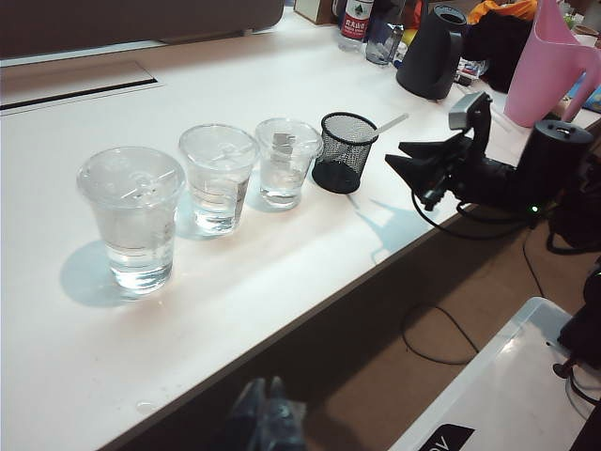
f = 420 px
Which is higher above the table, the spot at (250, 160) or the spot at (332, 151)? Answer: It's the spot at (250, 160).
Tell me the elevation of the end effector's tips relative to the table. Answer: The tips are 33 cm up.
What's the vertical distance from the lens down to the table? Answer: The camera is at 42 cm.
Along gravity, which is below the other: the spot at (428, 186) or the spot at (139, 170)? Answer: The spot at (428, 186) is lower.
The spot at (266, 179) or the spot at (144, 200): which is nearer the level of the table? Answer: The spot at (266, 179) is lower.
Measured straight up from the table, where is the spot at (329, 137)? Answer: Its height is 9 cm.
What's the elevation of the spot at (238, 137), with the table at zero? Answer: Its height is 13 cm.
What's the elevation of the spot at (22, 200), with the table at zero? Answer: Its height is 0 cm.
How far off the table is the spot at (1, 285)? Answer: It's 0 cm up.
